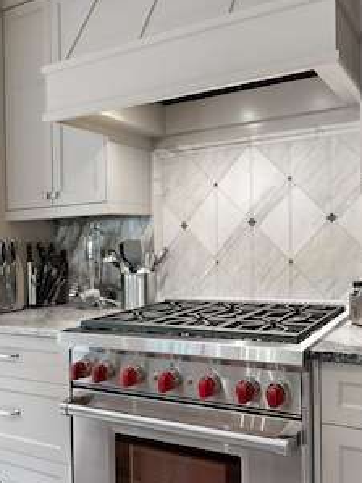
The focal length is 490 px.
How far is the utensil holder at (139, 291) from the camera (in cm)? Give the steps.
Edge pixels: (139, 270), (139, 307)
Actual size: about 17.9 cm
Size in the image = 307 - 270 = 37 px
Distance from the camera = focal length * actual size / size in the image = 490 * 17.9 / 37 = 237.1 cm
